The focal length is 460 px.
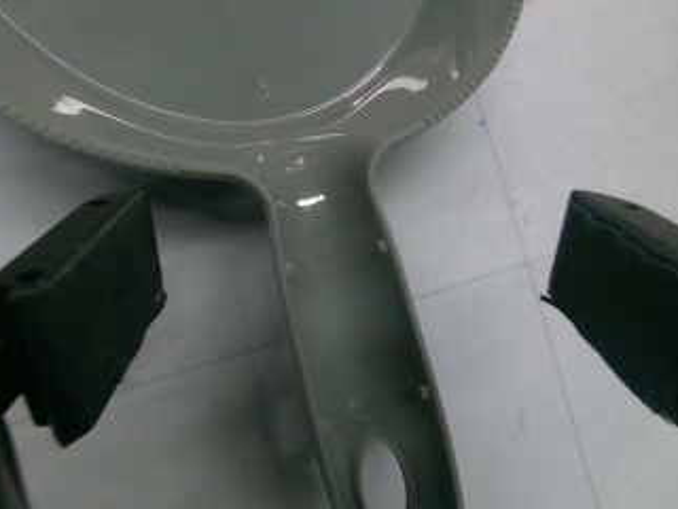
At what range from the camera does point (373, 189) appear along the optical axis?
111 millimetres

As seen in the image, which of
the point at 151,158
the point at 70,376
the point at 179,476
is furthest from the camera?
the point at 179,476

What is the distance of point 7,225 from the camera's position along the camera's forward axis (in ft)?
0.38

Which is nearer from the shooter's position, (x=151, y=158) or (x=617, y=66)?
(x=151, y=158)

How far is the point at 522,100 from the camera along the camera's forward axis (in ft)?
0.53

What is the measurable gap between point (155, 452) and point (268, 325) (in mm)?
44

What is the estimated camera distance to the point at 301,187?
103 mm

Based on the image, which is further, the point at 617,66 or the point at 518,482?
the point at 617,66

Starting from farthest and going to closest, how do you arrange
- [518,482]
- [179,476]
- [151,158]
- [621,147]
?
[621,147] → [518,482] → [179,476] → [151,158]

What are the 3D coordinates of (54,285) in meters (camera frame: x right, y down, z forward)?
(-0.039, 0.004, 0.062)

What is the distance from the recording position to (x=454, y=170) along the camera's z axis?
0.15 m

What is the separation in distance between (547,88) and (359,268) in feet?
0.35

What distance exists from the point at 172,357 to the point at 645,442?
0.517 ft

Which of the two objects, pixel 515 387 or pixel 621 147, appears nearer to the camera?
pixel 515 387

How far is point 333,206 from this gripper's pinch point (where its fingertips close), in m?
0.009

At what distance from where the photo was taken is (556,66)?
0.17 meters

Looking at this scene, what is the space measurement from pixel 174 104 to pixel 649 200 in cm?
16.6

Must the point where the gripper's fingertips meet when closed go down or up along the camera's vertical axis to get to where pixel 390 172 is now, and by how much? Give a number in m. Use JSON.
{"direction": "up", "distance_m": 0.021}

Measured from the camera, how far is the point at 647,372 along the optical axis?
0.244 ft

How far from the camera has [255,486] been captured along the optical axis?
0.12 metres

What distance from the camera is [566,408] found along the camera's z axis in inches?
5.97

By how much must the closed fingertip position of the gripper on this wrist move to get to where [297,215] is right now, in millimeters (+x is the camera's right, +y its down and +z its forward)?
(-12, -5, 0)

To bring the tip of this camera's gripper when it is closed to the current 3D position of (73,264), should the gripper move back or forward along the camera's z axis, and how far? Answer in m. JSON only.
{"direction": "back", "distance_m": 0.042}

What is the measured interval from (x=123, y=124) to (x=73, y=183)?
3.1 centimetres

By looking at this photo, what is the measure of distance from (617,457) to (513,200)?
9.3 centimetres

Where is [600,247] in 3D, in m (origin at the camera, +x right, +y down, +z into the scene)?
(0.046, -0.001, 0.082)

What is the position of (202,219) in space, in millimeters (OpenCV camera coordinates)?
(-39, -10, 129)
